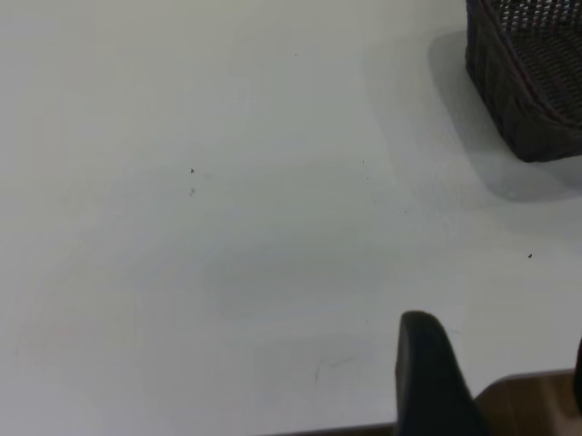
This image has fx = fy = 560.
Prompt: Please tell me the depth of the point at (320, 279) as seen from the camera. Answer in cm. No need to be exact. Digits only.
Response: 45

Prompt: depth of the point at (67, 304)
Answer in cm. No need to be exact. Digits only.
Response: 45

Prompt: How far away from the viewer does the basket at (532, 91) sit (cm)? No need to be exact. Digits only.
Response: 41

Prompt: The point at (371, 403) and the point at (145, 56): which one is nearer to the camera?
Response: point at (371, 403)

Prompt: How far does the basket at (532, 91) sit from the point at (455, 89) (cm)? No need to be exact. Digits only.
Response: 13

